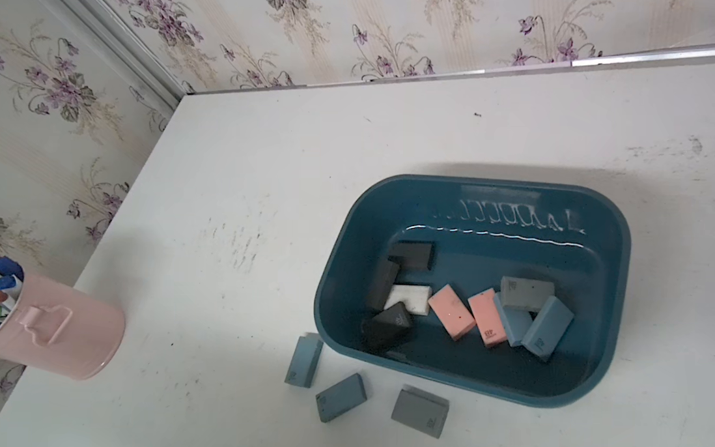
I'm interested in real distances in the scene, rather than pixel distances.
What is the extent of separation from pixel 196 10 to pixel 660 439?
0.732m

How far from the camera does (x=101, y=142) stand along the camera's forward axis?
0.787m

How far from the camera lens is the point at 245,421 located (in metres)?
0.436

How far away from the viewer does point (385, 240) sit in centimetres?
45.0

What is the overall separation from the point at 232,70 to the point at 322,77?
0.521 ft

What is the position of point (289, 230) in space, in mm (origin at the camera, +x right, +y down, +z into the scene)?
(-76, 11, 544)

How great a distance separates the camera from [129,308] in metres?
0.604

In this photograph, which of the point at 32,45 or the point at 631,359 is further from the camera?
the point at 32,45

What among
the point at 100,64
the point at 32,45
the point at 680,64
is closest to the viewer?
the point at 680,64

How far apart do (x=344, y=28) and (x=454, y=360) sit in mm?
433

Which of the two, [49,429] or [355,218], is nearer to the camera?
[355,218]

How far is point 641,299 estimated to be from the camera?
319 mm

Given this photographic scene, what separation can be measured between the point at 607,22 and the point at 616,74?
5.9cm

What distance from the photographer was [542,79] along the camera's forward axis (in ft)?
1.597

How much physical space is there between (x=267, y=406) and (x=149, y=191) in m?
0.414

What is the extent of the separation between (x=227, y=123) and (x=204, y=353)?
0.347 meters

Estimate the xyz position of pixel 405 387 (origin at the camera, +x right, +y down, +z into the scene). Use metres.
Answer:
(0.044, 0.136, 0.375)

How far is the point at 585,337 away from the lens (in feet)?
1.051

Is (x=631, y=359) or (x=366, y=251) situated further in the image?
(x=366, y=251)

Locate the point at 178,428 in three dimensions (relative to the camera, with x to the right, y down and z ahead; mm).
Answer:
(-182, 200, 471)

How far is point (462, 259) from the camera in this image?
1.344ft

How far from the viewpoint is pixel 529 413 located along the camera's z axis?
12.43 inches

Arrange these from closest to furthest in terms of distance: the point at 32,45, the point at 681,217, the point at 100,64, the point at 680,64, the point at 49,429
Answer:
the point at 681,217
the point at 680,64
the point at 49,429
the point at 32,45
the point at 100,64
